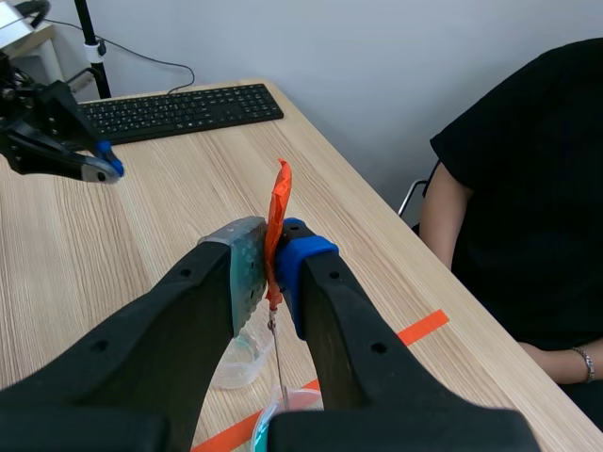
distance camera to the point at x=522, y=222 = 60.3 cm
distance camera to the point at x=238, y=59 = 85.0 cm
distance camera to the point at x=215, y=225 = 55.8 cm
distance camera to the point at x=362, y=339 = 6.9 cm
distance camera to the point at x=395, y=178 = 100.3 cm
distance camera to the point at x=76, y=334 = 41.8 cm
